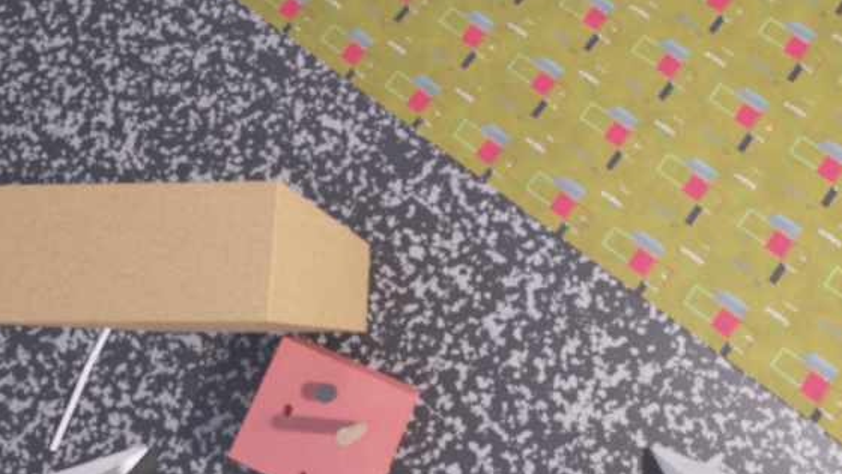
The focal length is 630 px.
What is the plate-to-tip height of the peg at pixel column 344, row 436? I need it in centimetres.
4.0
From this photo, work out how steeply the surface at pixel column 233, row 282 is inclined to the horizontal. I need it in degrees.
0
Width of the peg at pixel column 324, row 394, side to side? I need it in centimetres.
1.3
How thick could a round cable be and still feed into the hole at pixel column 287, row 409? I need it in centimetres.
0.8
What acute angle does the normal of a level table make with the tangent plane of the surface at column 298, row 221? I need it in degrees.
0
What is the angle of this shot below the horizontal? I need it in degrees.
77
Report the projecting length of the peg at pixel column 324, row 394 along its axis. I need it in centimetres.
1.0
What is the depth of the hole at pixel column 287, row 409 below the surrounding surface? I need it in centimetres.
0.8
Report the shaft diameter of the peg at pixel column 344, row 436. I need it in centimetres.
1.0
